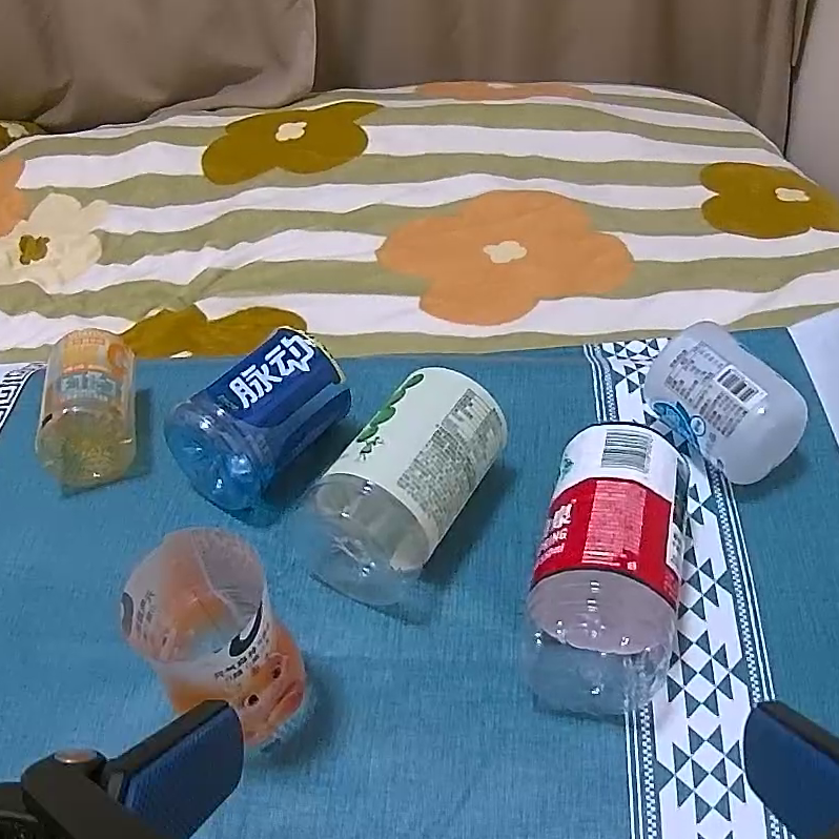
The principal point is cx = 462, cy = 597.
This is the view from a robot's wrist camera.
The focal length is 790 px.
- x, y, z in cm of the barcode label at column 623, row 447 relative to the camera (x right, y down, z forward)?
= [6.2, -3.4, 35.1]
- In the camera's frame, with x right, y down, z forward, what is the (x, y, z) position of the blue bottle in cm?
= [-12.3, -4.1, 36.7]
